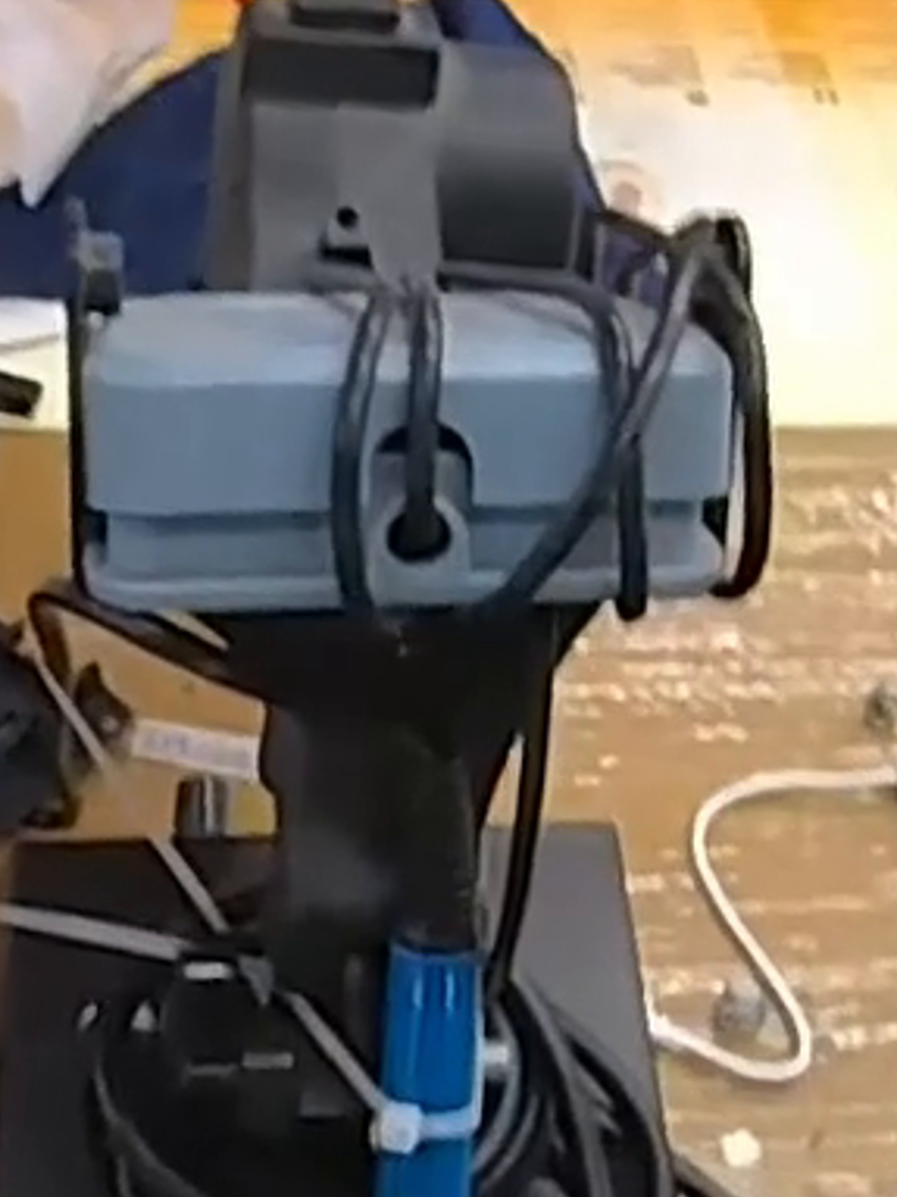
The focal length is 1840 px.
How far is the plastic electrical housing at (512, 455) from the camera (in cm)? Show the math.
Endpoints: (80, 459), (739, 446)
Real size ~ 7.8 cm
Size in pixels = sqrt((739 - 80)**2 + (459 - 446)**2) = 659 px
Distance = focal length * real size / size in pixels = 1840 * 7.8 / 659 = 21.8 cm
